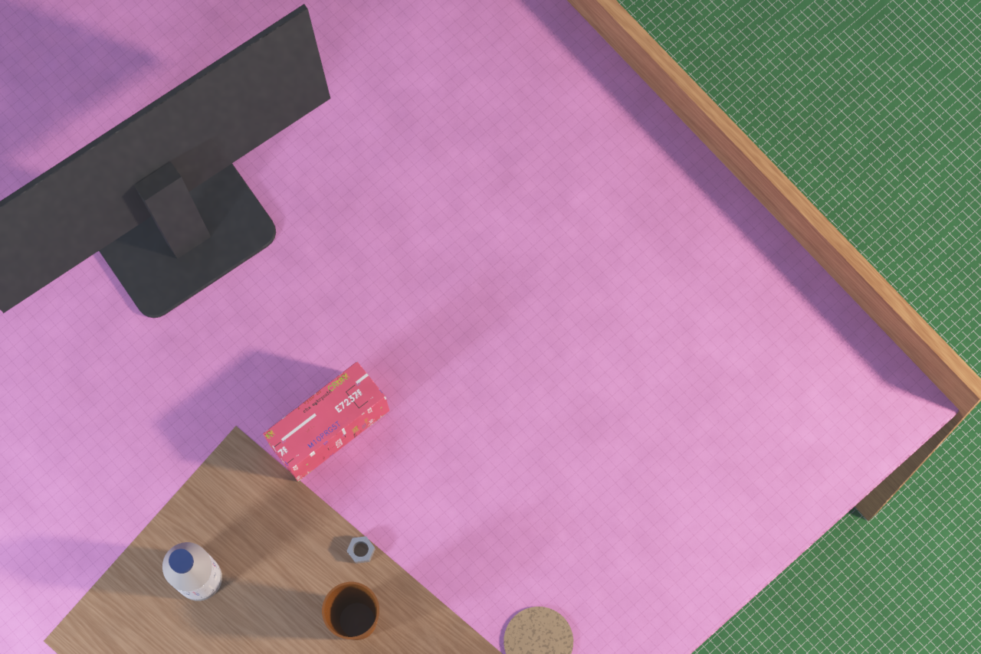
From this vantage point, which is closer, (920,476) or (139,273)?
(139,273)

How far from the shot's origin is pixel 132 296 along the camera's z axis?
121.62 inches

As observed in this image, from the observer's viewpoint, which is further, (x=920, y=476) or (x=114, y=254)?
(x=920, y=476)

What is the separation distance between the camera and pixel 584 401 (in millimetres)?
3053

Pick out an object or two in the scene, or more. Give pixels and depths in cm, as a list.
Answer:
- cup (351, 611): 298.5 cm
- bottle (191, 571): 286.4 cm

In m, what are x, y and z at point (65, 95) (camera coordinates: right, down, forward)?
(-0.597, -0.326, 3.172)

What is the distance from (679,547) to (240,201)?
0.77m

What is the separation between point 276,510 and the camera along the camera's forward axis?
302.4 cm

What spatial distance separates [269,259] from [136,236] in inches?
7.31

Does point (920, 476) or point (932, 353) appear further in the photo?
point (920, 476)

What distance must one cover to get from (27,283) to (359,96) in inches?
21.76

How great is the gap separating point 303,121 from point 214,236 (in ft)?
0.68

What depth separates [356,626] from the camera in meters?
2.98

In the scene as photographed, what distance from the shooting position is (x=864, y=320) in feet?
10.08

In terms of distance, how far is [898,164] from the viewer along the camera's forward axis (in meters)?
4.07

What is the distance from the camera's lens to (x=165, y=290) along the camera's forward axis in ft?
10.14

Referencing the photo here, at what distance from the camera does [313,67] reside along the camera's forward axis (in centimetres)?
288.0

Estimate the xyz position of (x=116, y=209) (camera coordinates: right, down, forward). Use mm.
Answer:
(-478, -150, 2881)
